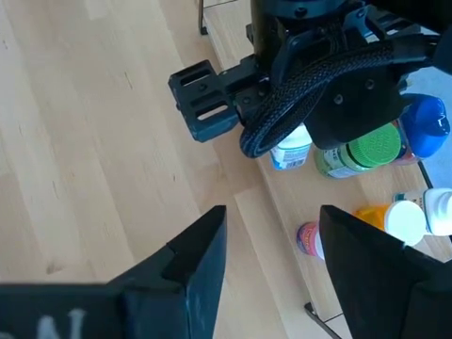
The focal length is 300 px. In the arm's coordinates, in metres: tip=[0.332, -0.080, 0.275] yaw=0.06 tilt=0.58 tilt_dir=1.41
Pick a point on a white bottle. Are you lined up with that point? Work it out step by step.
White bottle: pixel (451, 207)
Where the gripper would land: (217, 226)
Offset right in the picture ≈ 0.221 m
Offset up in the picture ≈ 0.018 m
Picture right, in the arm's axes = (cos(yaw), sin(yaw)) = (cos(0.06), sin(0.06)) = (0.998, 0.060)
Picture up, in the arm's axes = (-sin(yaw), cos(yaw)) = (-0.060, 0.998)
Move = offset right × picture right + offset up × picture up = 0.221 × (0.998, 0.060) + 0.018 × (-0.060, 0.998) = (0.219, 0.031) m
New position = tip + move = (0.332, -0.080) + (0.219, 0.031) = (0.551, -0.049) m
Length of the move = √(0.219² + 0.031²) = 0.221 m
Lined up (within 0.02 m)? 0.221 ≥ 0.02, so no
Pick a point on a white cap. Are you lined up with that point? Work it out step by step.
White cap: pixel (405, 216)
Where the gripper would land: (217, 226)
Offset right in the picture ≈ 0.176 m
Offset up in the picture ≈ 0.009 m
Picture right, in the arm's axes = (cos(yaw), sin(yaw)) = (cos(0.06), sin(0.06)) = (0.998, 0.060)
Picture up, in the arm's axes = (-sin(yaw), cos(yaw)) = (-0.060, 0.998)
Move = offset right × picture right + offset up × picture up = 0.176 × (0.998, 0.060) + 0.009 × (-0.060, 0.998) = (0.175, 0.020) m
New position = tip + move = (0.332, -0.080) + (0.175, 0.020) = (0.507, -0.060) m
Length of the move = √(0.175² + 0.020²) = 0.176 m
Lined up (within 0.02 m)? 0.176 ≥ 0.02, so no
